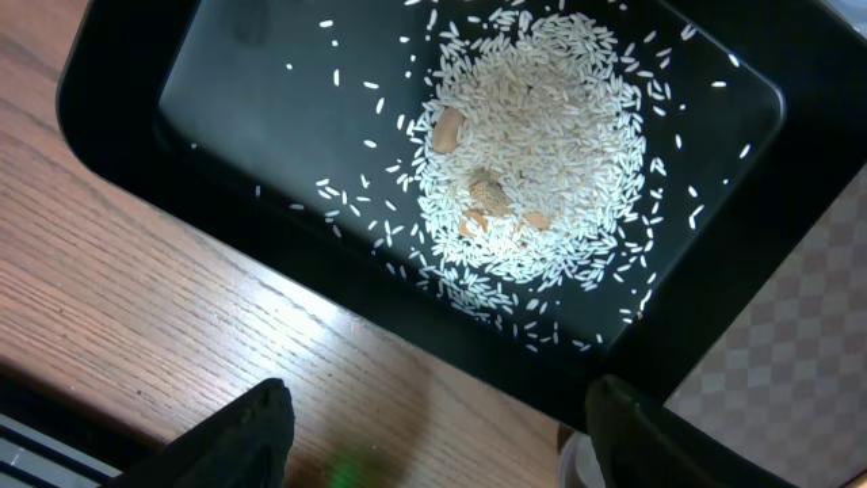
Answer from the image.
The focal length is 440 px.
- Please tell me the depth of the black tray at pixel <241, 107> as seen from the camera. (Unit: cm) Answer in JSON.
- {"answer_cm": 19}
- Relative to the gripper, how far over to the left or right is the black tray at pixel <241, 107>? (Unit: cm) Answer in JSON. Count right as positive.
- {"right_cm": -9}
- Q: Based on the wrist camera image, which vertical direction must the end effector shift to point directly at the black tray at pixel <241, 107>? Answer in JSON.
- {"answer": "up"}
